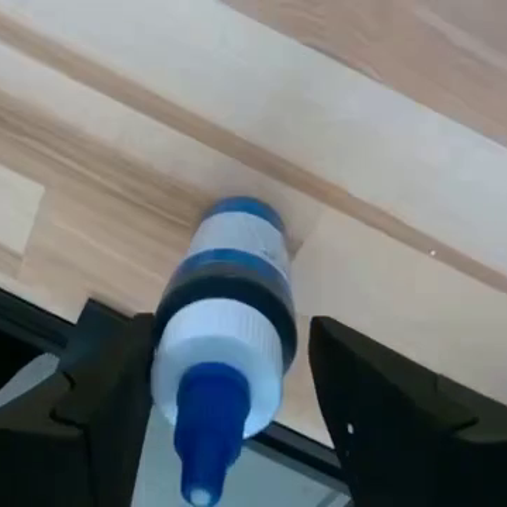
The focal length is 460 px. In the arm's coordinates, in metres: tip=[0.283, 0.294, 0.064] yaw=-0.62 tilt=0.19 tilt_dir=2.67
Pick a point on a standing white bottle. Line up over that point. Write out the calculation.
Standing white bottle: pixel (226, 331)
Where the gripper would land: (234, 333)
Gap right in the image ≈ -0.001 m
Gap up in the image ≈ 0.008 m
Image right, in the arm's axes = (cos(yaw), sin(yaw)) = (cos(-0.62), sin(-0.62)) = (0.814, -0.581)
Image up, in the arm's axes = (-sin(yaw), cos(yaw)) = (0.581, 0.814)
Move = gap right * image right + gap up * image up = -0.001 * (0.814, -0.581) + 0.008 * (0.581, 0.814) = (0.004, 0.007) m
Target = tip + move = (0.283, 0.294) + (0.004, 0.007) = (0.287, 0.301) m
Distance to move = sqrt(0.004^2 + 0.007^2) = 0.008 m
Already lined up (within 0.02 m)? 0.008 < 0.02, so yes
